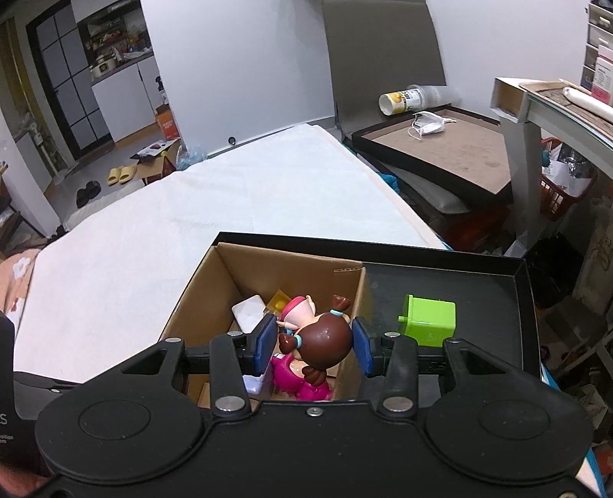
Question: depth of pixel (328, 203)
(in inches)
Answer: 17.0 in

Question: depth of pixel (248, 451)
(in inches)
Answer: 1.7 in

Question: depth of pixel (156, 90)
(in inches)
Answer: 74.0 in

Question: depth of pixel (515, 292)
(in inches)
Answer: 10.9 in

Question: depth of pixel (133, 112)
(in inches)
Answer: 75.0 in

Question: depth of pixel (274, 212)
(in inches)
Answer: 17.2 in

